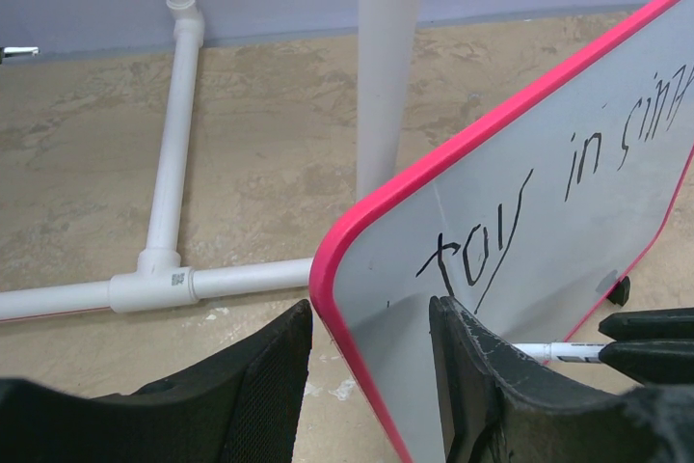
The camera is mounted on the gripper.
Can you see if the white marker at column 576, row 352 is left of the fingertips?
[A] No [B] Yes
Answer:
A
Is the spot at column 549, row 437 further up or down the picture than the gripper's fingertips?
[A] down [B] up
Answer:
A
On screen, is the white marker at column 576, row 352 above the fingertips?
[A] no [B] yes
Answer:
A
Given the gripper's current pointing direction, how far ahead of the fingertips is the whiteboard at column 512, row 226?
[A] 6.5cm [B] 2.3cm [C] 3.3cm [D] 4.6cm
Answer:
D
